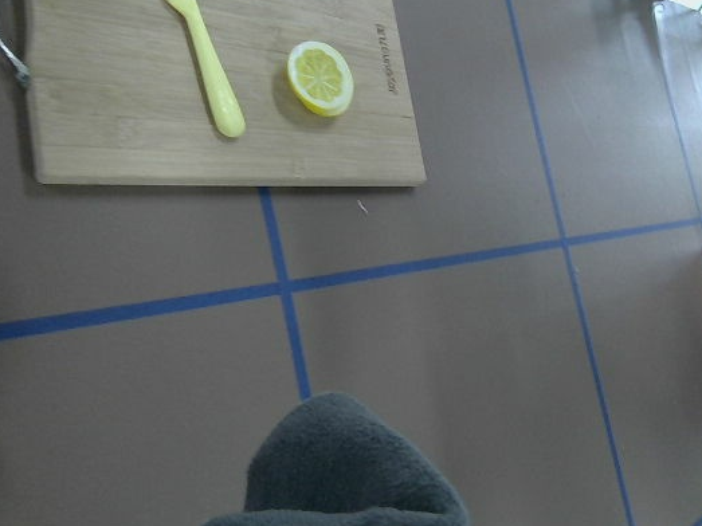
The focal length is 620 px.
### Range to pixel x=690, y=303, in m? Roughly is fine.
0.90

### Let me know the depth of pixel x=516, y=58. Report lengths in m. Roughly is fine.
0.74

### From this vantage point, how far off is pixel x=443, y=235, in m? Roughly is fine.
0.61

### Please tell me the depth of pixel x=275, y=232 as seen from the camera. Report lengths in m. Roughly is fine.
0.49

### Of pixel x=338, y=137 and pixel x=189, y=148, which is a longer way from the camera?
pixel x=338, y=137

